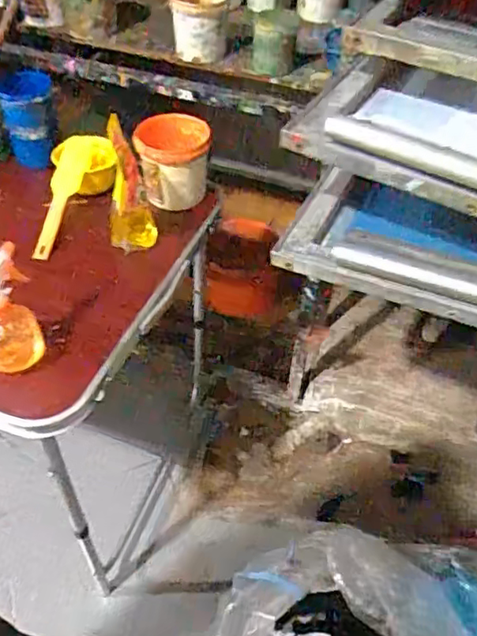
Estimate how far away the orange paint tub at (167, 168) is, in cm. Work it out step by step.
Endpoints: (171, 112), (171, 211)
True size ~ 17.6 cm
Apparent size = 211 - 112 = 99 px
Focal length ~ 600 px
Depth = focal length * true size / apparent size = 600 * 17.6 / 99 = 106.7 cm
